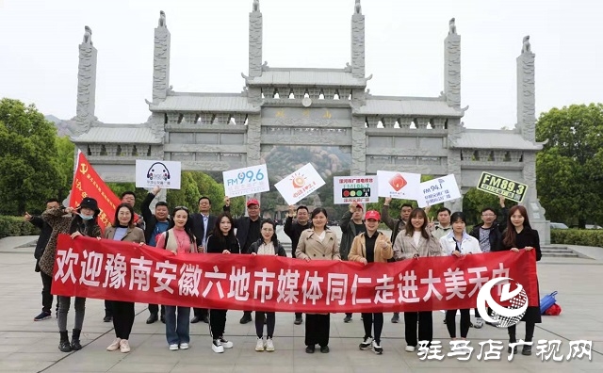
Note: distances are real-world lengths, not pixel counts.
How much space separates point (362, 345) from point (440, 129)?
1727cm

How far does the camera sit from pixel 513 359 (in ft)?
17.5

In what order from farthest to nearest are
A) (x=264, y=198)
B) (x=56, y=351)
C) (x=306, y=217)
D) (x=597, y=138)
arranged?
(x=264, y=198), (x=597, y=138), (x=306, y=217), (x=56, y=351)

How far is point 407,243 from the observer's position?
18.7 feet

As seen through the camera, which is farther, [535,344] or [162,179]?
[162,179]

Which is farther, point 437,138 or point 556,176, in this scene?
point 556,176

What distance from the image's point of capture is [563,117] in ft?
90.6

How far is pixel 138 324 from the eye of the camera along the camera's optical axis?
22.7 ft

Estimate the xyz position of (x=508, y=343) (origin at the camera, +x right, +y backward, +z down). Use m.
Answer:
(2.65, -6.07, 2.01)

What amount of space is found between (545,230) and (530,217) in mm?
916

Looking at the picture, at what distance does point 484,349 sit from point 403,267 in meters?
1.47

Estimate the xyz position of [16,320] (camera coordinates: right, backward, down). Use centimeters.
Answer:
(-414, -689, 195)

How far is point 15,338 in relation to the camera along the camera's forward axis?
5.92 metres

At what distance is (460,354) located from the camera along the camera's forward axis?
5.39 m

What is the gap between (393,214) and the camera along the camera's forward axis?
45938 mm

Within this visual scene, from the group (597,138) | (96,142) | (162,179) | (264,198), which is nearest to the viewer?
(162,179)

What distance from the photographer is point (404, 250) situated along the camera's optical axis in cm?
570

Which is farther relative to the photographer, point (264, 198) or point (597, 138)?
point (264, 198)

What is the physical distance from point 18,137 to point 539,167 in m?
28.8

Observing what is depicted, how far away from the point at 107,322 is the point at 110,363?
222 centimetres

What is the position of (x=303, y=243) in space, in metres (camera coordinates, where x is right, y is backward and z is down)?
(0.03, -5.77, 0.69)

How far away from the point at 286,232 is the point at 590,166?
960 inches

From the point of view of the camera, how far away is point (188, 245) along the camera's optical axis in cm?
579
